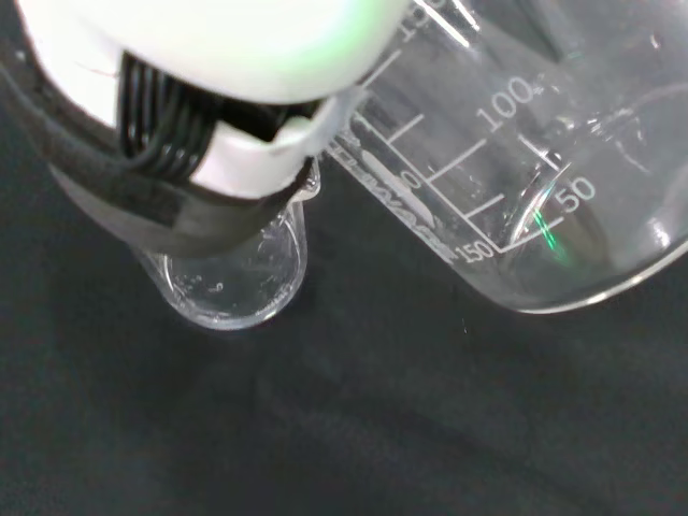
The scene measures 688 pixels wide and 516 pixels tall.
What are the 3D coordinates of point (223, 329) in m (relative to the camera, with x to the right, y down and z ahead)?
(-0.052, 0.030, 0.276)

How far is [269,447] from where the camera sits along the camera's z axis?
0.26m

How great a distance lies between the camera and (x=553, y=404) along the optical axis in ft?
0.88

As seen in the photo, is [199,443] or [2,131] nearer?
[199,443]

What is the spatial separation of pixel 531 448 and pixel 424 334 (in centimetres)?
6.1

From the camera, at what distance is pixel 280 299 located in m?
0.28

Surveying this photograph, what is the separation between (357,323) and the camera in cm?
27.9

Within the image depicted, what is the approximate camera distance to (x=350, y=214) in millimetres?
301

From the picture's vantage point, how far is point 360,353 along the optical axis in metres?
0.27

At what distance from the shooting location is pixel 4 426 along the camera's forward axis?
25.6cm

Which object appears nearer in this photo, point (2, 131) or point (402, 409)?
point (402, 409)

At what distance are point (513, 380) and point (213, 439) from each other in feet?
0.40

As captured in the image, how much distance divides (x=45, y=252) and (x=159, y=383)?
0.262ft

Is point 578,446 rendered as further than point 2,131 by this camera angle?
No

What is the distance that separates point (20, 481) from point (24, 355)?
0.163ft

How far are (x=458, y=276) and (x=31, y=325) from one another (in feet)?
0.59

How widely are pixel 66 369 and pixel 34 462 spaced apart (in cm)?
3.7

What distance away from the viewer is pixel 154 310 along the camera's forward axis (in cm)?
27.8

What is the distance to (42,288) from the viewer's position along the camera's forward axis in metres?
0.28

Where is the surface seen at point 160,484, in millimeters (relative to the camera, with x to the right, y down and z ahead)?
(-70, 85, 249)

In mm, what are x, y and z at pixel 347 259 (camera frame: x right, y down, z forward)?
(0, 0, 291)
